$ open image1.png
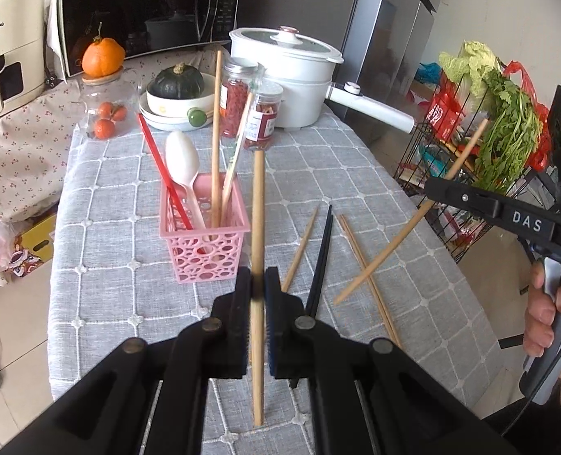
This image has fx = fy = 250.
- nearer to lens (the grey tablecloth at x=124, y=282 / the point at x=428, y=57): grey tablecloth at x=124, y=282
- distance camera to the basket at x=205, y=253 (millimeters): 229
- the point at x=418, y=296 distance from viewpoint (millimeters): 312
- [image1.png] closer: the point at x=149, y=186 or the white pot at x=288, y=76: point at x=149, y=186
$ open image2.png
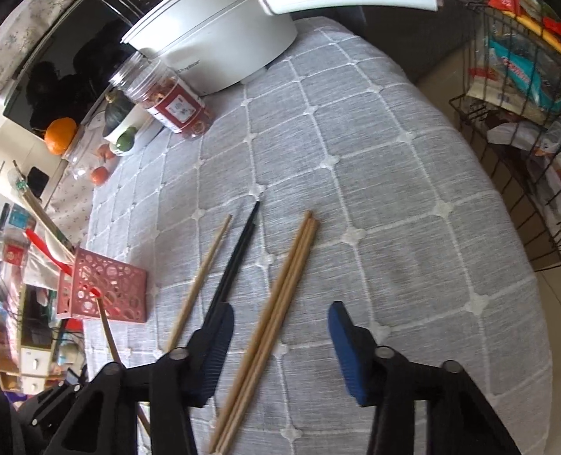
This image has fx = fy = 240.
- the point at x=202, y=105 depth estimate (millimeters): 275
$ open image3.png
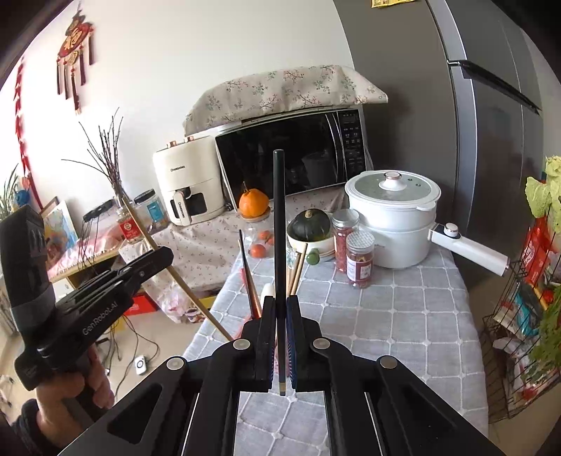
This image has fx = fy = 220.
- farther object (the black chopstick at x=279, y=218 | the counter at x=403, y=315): counter
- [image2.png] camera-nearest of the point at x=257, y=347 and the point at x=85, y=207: point at x=257, y=347
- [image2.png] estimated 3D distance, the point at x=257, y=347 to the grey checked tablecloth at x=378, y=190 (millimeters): 149
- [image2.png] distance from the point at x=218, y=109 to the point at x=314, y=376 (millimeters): 330
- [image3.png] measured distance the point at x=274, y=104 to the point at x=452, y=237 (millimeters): 540
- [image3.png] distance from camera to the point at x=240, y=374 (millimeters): 66
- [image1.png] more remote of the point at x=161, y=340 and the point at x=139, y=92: point at x=139, y=92
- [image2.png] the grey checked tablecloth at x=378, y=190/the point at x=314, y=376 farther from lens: grey checked tablecloth at x=378, y=190
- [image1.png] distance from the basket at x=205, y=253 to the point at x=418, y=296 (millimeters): 289
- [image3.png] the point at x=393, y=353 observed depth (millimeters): 308
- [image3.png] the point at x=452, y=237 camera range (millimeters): 352
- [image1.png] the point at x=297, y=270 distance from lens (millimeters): 307
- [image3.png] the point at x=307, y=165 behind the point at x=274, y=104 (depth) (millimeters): 136
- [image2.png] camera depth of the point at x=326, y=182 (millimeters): 190
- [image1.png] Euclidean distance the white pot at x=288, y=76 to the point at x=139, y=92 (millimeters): 296
